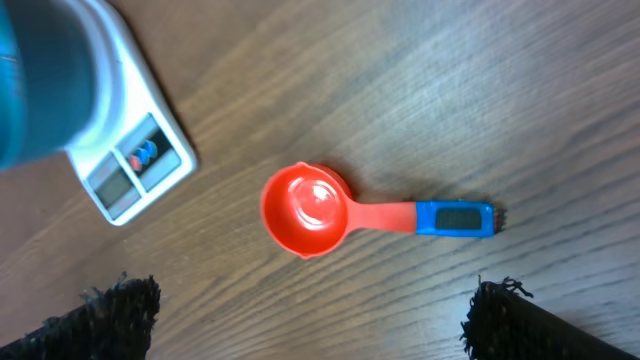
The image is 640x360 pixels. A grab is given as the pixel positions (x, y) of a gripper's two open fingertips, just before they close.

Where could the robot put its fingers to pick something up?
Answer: [[323, 145], [354, 248]]

